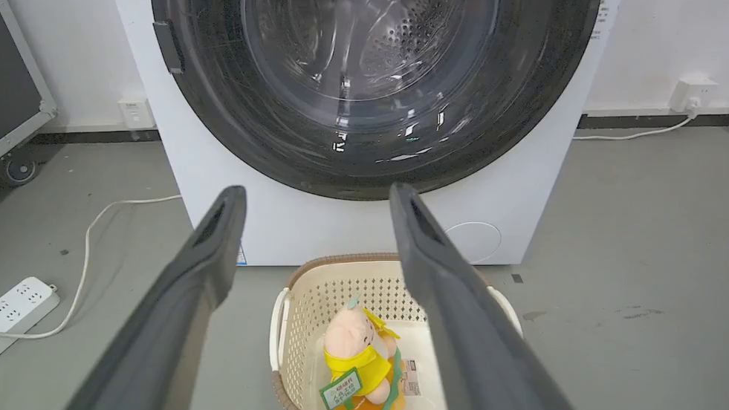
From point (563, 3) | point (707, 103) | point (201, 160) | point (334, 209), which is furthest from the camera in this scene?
point (707, 103)

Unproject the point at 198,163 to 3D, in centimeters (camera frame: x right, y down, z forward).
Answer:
(-26.1, -6.5, 54.0)

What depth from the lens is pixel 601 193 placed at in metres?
0.94

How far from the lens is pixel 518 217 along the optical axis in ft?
2.11

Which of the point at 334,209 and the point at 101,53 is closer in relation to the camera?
the point at 334,209

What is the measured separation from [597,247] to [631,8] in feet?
2.09

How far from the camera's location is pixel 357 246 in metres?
0.67

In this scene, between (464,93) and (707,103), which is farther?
(707,103)

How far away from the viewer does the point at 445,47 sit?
475 mm

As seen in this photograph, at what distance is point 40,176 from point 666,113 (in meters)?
1.91

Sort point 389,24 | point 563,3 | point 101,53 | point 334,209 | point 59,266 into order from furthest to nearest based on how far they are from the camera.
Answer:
1. point 101,53
2. point 59,266
3. point 334,209
4. point 389,24
5. point 563,3

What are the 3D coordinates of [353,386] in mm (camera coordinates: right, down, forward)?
(-16, 218, 454)

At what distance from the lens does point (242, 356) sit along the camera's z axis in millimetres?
604

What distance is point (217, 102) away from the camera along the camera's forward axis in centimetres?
44.3

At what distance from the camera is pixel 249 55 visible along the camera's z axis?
45.0 centimetres

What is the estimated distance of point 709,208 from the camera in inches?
35.18

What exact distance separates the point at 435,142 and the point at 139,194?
2.715 feet

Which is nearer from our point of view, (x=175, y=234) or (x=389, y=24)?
(x=389, y=24)

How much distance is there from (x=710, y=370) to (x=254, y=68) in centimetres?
83.5

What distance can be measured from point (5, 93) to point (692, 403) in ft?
5.12

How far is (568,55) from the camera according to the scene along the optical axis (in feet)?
1.34

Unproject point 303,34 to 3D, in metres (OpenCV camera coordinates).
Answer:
(-0.082, -0.229, 0.461)

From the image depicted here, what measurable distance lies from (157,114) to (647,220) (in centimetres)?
102.3
